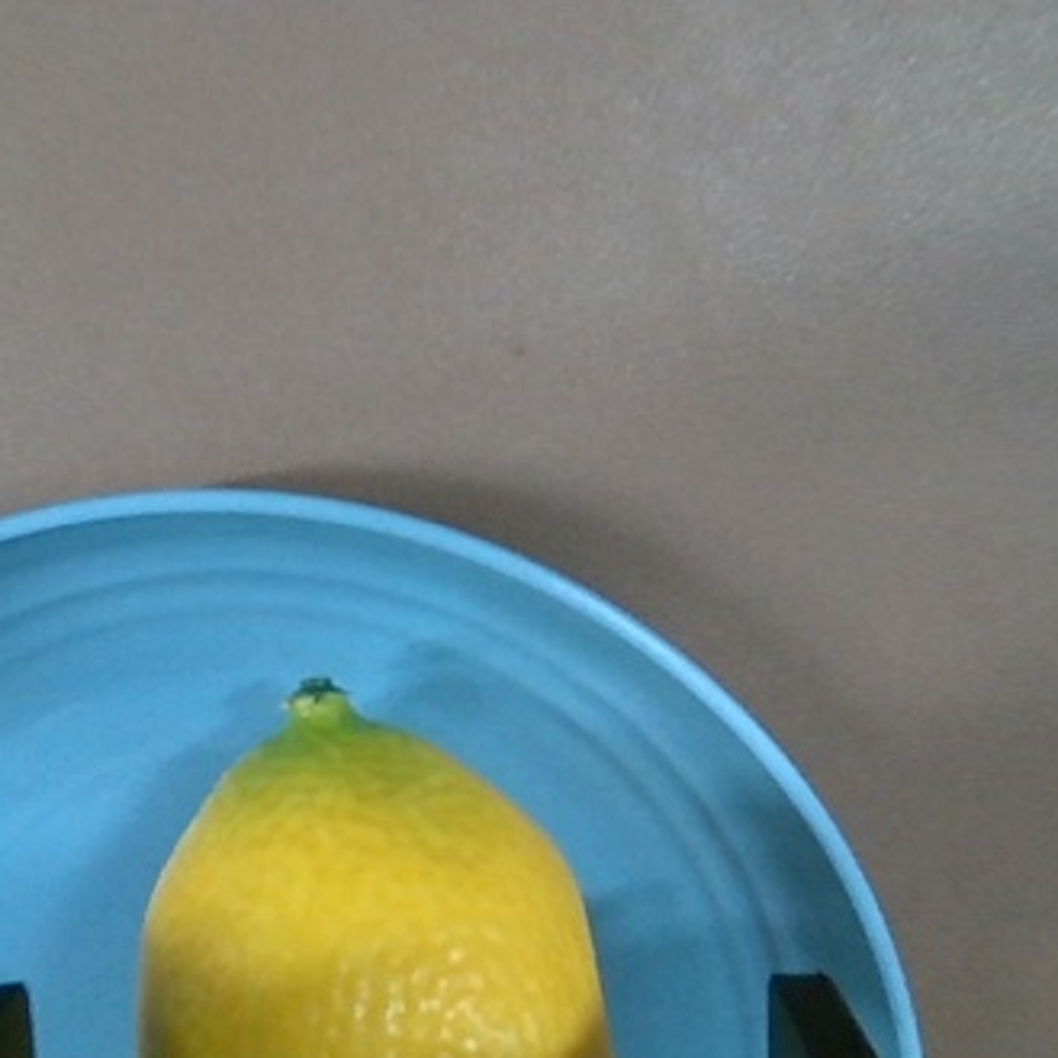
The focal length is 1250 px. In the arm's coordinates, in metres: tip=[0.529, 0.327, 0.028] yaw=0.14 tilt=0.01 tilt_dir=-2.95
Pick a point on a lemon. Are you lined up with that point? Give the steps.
Lemon: at (374, 1053)
Going straight down, the gripper lands at: (405, 995)
Offset right in the image ≈ 0.000 m
Offset up in the image ≈ 0.011 m (measured parallel to the ground, though from here the point appears below the landing spot)
Image right, in the arm's axes = (cos(yaw), sin(yaw)) = (cos(0.14), sin(0.14)) = (0.990, 0.140)
Image up, in the arm's axes = (-sin(yaw), cos(yaw)) = (-0.140, 0.990)
Move = offset right × image right + offset up × image up = 0.000 × (0.990, 0.140) + 0.011 × (-0.140, 0.990) = (-0.002, 0.011) m
Target = tip + move = (0.529, 0.327) + (-0.002, 0.011) = (0.527, 0.338) m
Length of the move = √((-0.002)² + 0.011²) = 0.011 m
Lined up (within 0.02 m)? 0.011 < 0.02, so yes
